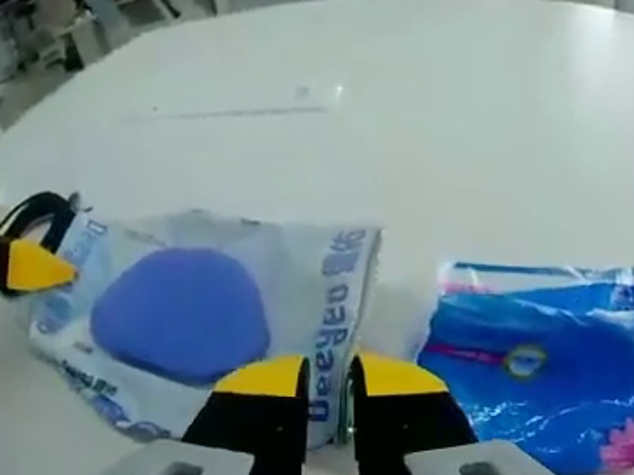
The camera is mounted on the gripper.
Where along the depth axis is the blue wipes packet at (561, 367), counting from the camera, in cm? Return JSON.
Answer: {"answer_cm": 12.2}
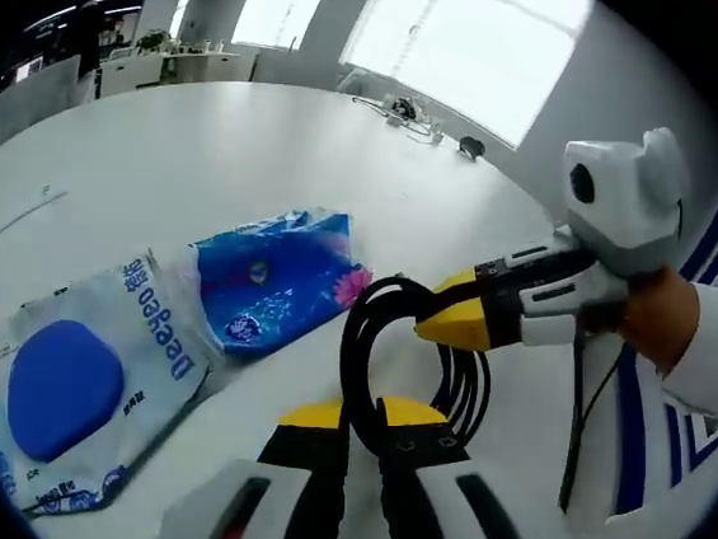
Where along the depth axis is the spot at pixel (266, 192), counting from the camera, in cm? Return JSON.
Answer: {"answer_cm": 27.3}
